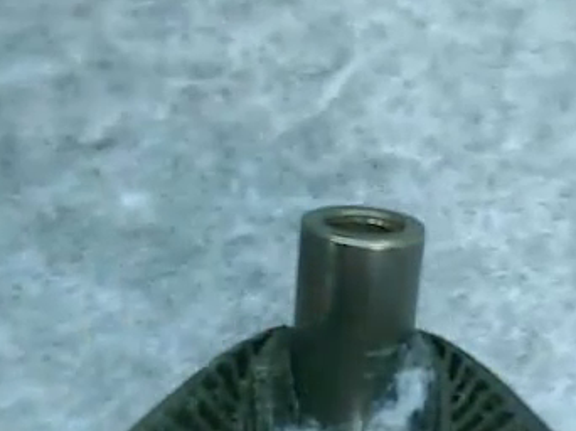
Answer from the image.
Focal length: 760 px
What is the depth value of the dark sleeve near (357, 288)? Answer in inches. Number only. 3.9
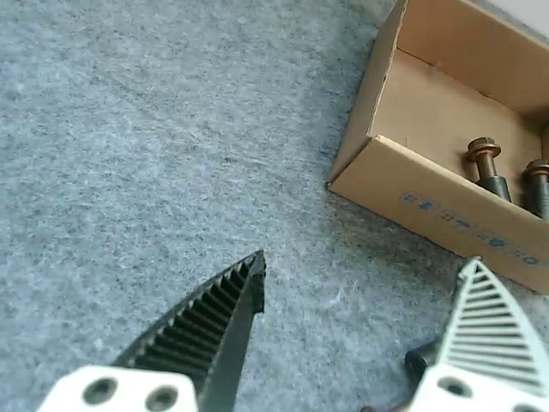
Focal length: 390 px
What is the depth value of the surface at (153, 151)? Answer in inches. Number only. 7.7
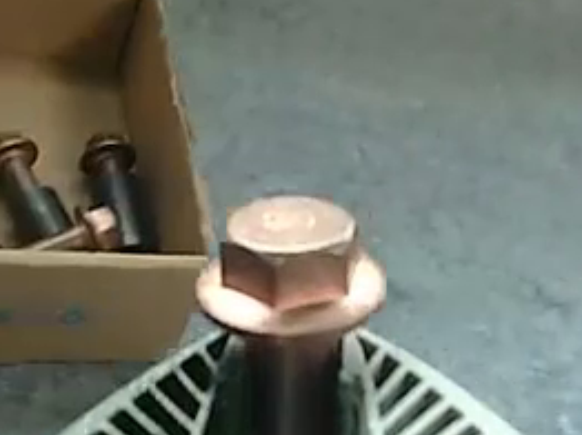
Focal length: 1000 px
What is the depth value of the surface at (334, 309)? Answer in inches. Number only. 4.4
